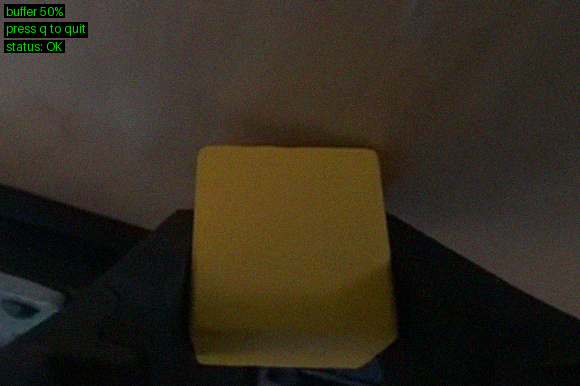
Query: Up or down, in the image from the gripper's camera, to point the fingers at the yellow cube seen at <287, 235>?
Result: Move up in the image.
